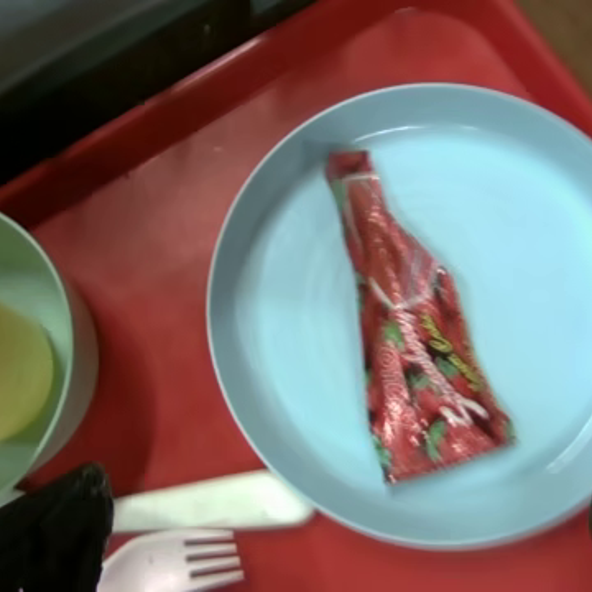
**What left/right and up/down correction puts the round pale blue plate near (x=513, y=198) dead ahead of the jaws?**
Lining up the fingers on the round pale blue plate means moving them 0.070 m to the right and 0.013 m up.

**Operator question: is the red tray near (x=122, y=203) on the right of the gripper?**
No

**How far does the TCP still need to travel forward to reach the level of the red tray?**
Projected onto the approach axis, the distance from the fingertips to the red tray comes to 0.161 m.

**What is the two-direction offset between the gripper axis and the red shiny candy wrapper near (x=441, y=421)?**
Aligning the claw with the red shiny candy wrapper near (x=441, y=421) in the gripper's own frame takes 0.035 m to the right and 0.062 m down.

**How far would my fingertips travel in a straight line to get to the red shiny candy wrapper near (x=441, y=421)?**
The distance separating the red shiny candy wrapper from the fingertips is 0.122 m.

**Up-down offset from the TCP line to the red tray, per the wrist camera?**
In the gripper frame, the vertical correction needed to align with the red tray is 0.010 m up.

